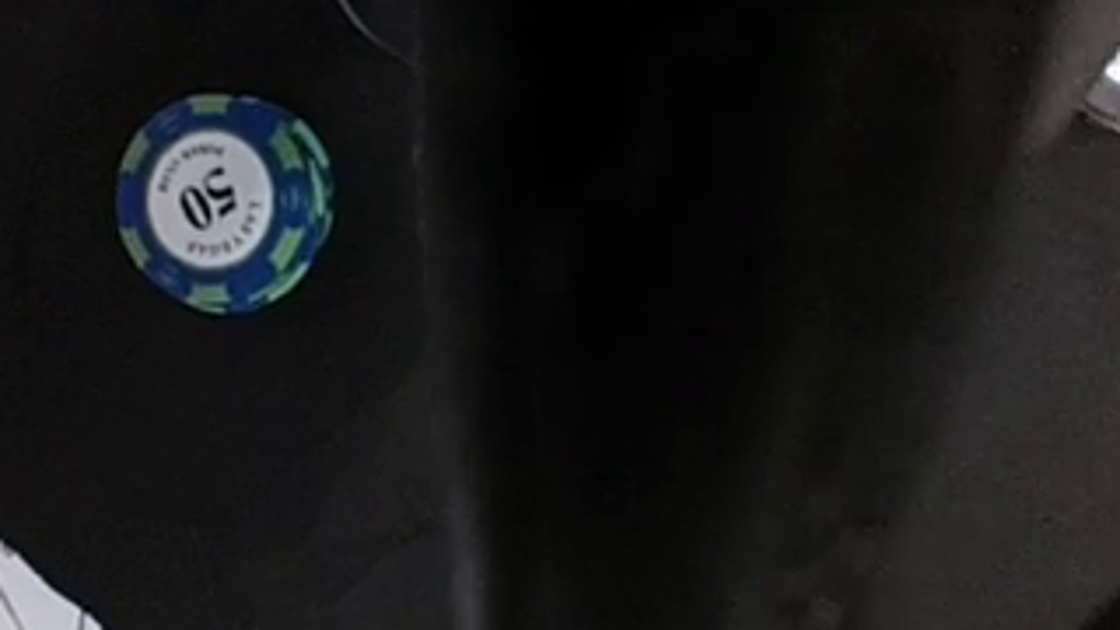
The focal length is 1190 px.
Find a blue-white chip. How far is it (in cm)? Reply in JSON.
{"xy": [225, 197], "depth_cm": 21.9}
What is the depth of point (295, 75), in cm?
23.5
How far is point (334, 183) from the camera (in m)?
0.24
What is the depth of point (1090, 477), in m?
0.23
